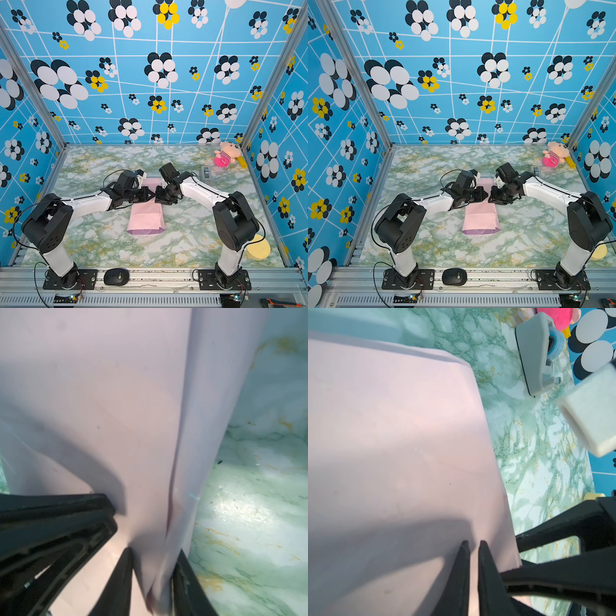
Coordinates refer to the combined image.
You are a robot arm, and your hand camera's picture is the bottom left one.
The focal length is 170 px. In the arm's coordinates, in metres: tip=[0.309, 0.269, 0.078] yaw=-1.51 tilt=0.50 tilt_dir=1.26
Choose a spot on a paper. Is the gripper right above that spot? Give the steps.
Paper: pixel (93, 401)
Where the gripper would land: (150, 555)
Error right in the image: about -0.017 m
Error up in the image: about 0.076 m
Image right, in the arm's axes = (cos(yaw), sin(yaw)) = (cos(-1.51), sin(-1.51)) = (0.061, -0.998)
Image up, in the arm's axes = (-sin(yaw), cos(yaw)) = (0.998, 0.061)
Move = error right * image right + error up * image up = -0.017 * (0.061, -0.998) + 0.076 * (0.998, 0.061) = (0.075, 0.022) m
Goal = tip + move = (0.309, 0.269) + (0.075, 0.022) = (0.384, 0.291) m
Distance to move = sqrt(0.075^2 + 0.022^2) = 0.078 m
Lined up (within 0.02 m)? 0.078 >= 0.02, so no
